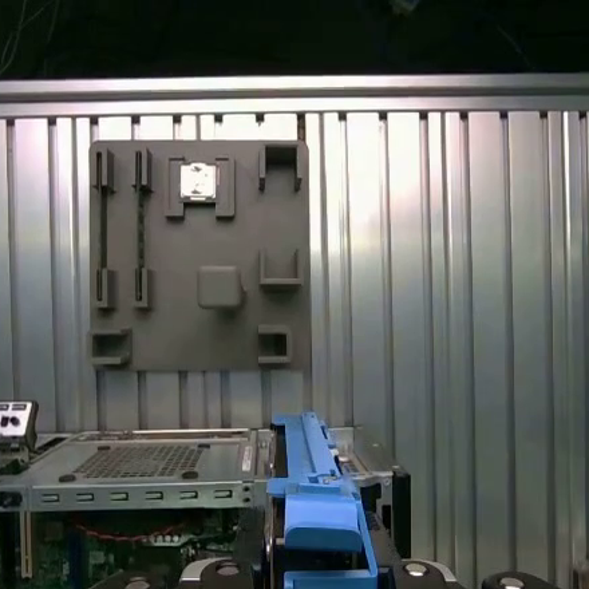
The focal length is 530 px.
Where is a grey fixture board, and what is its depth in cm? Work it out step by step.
Pixel: (201, 224)
Opposite edges: (200, 142), (200, 368)
Size in pixels = 368 - 142 = 226 px
True size ≈ 21.3 cm
Depth = focal length × true size / size in pixels = 530 × 21.3 / 226 = 50.0 cm
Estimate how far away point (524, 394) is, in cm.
51.6
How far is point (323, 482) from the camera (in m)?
0.140
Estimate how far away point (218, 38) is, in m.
1.335
